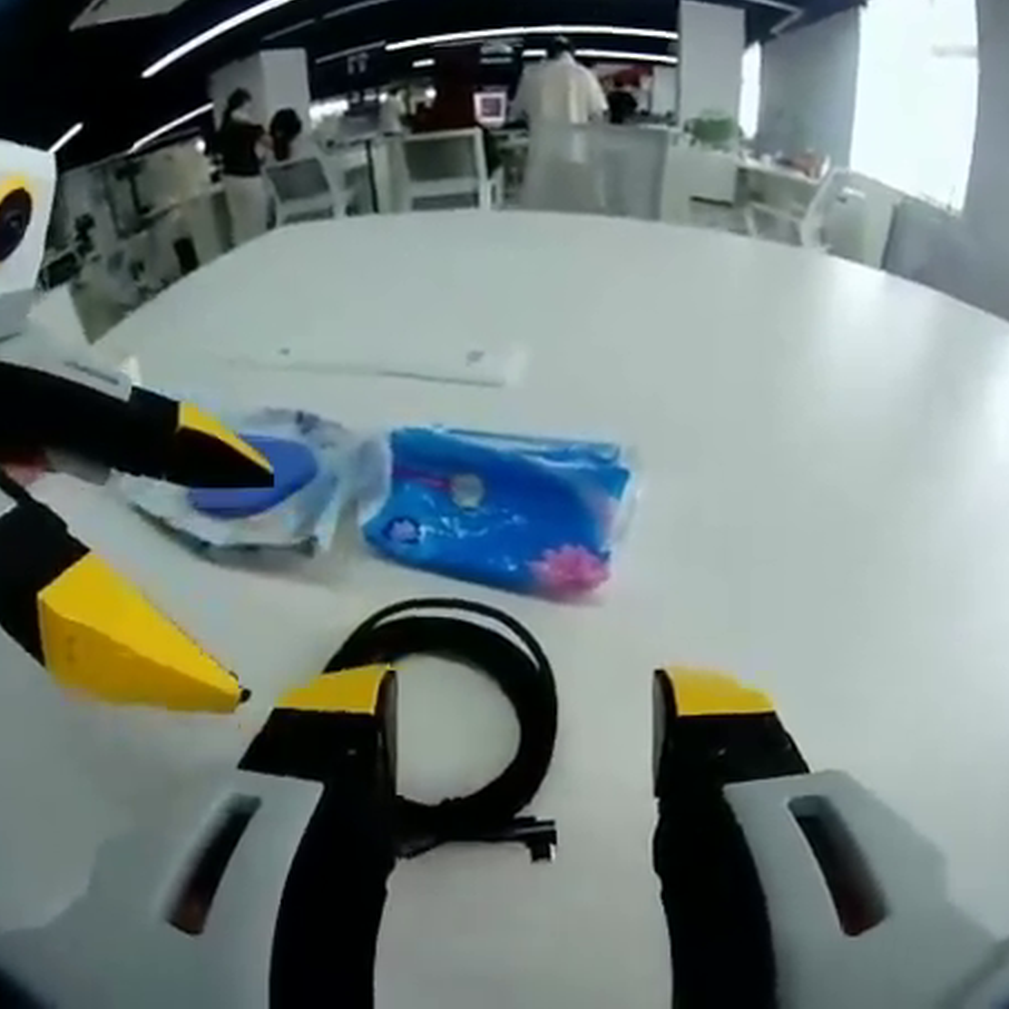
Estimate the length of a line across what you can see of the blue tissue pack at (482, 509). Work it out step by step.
True span ≈ 13.6 cm
Edge pixels: (369, 499), (622, 523)
Span in the image = √((622 − 369)² + (523 − 499)²) = 254 px
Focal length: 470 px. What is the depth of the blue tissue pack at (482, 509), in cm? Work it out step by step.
Distance from the camera = focal length × true span / span in the image = 470 × 13.6 / 254 = 25.2 cm
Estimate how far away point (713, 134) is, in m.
2.458
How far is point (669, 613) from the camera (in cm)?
21.0
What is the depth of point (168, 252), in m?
3.394
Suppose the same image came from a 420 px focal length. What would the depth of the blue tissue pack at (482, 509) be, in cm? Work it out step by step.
Distance from the camera = focal length × true span / span in the image = 420 × 13.6 / 254 = 22.5 cm
